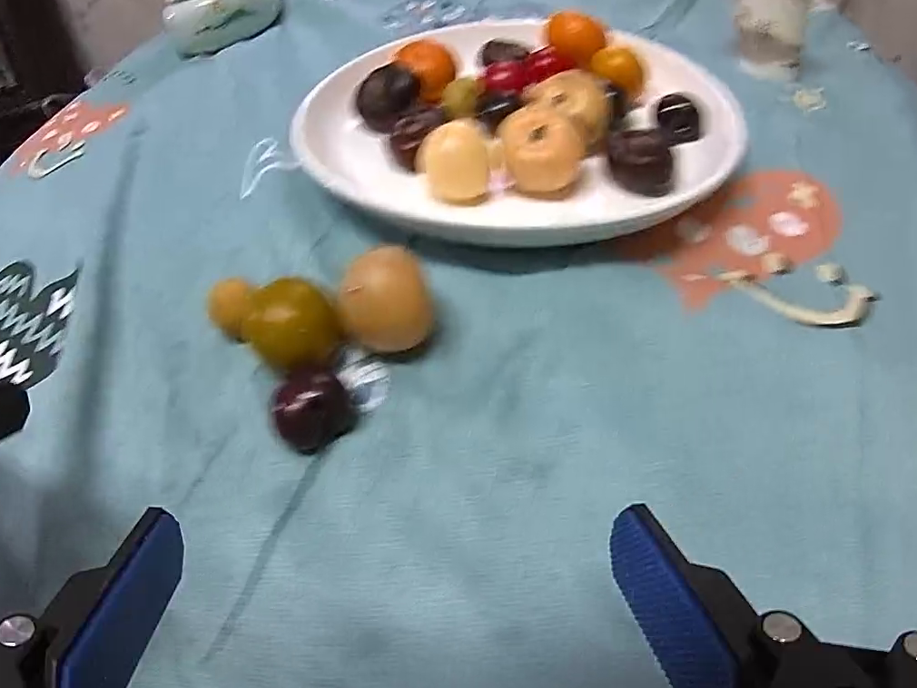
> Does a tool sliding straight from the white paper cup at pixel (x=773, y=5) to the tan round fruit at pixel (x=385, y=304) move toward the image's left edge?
yes
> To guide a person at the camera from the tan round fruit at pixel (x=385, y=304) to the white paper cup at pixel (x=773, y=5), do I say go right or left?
right
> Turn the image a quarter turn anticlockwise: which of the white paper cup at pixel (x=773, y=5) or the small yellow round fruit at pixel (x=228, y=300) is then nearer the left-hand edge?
the white paper cup
